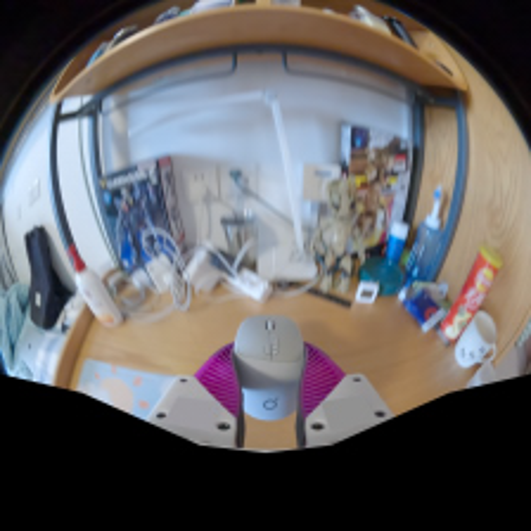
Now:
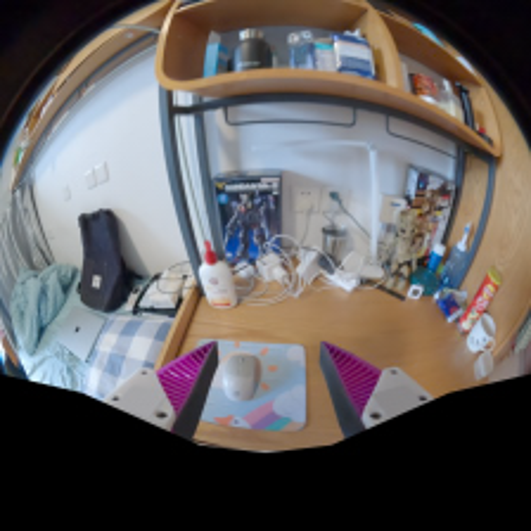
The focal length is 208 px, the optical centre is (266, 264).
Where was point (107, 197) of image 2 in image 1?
[41, 214]
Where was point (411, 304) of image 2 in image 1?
[362, 311]
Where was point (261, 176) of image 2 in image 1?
[139, 164]
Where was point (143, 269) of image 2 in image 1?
[72, 284]
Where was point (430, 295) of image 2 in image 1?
[391, 295]
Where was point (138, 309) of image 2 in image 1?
[64, 326]
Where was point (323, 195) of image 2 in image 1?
[221, 176]
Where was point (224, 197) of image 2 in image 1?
[107, 197]
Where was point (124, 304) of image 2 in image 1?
[57, 321]
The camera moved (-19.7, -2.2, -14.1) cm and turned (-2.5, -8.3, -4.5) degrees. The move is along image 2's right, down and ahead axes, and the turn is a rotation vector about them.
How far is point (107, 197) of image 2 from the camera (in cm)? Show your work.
Same point in image 1: (41, 214)
Lens distortion: too large to triangulate
Estimated depth ~ 65.9 cm
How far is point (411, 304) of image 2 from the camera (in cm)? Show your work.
Same point in image 1: (362, 311)
Lens distortion: too large to triangulate
Estimated depth ~ 51.1 cm
